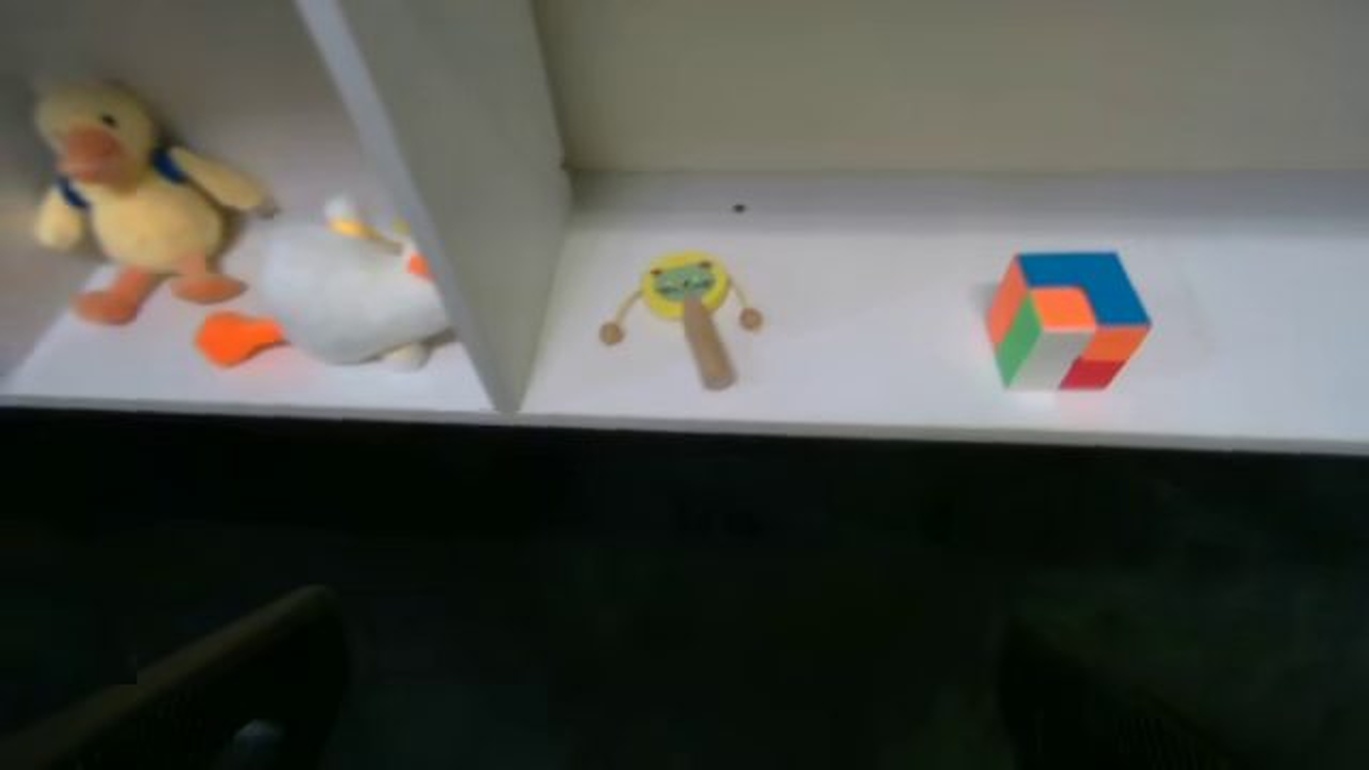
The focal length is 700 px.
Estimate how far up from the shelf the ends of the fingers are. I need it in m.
about 0.207 m
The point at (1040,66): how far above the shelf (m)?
about 0.074 m
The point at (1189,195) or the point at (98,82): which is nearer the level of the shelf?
the point at (1189,195)
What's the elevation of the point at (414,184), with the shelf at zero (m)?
about 0.151 m
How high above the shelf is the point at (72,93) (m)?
about 0.105 m
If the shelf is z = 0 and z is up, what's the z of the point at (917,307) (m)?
about 0.000 m
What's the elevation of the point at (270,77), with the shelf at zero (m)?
about 0.097 m
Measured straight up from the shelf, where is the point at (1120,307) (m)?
about 0.052 m
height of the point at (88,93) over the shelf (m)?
about 0.103 m
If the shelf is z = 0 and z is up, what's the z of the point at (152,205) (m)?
about 0.050 m
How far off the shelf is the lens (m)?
about 0.306 m
